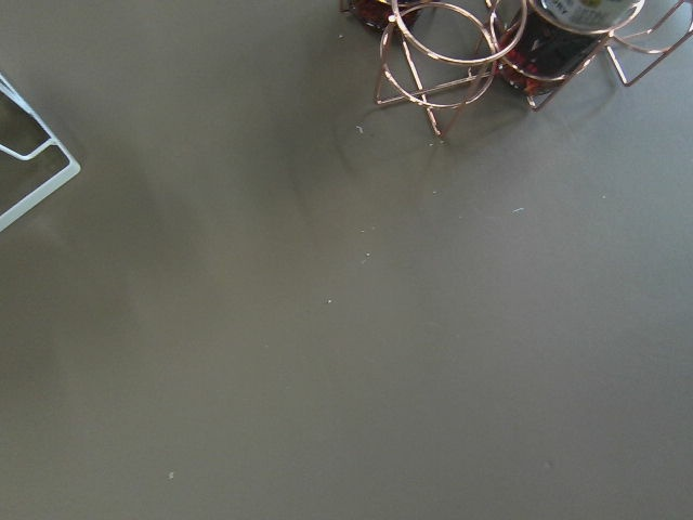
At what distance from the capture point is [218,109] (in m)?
0.413

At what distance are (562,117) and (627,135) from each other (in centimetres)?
6.0

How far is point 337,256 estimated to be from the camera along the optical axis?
0.401 metres

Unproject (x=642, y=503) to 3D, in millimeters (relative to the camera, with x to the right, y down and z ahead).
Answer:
(227, 185, 384)

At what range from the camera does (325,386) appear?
0.383 metres

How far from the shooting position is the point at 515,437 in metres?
0.386

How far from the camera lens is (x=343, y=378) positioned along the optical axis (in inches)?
15.17

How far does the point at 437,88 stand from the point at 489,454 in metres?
0.299

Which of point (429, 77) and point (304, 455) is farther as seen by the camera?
point (429, 77)

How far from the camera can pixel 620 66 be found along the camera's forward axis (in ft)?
1.475

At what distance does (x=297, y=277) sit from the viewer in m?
0.396

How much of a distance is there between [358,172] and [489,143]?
0.379 ft

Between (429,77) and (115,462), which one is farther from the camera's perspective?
(429,77)

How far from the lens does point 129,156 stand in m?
0.402

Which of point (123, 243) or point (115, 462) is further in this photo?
point (123, 243)

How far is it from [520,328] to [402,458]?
13.7cm

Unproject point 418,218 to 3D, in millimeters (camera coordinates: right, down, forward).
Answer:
(58, -37, 411)

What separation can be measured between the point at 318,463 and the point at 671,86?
1.461 feet

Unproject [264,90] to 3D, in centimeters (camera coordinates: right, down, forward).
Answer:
(-6.8, -14.4, 41.9)

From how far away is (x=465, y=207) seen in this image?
0.416 m

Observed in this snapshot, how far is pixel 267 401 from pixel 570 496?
240 mm
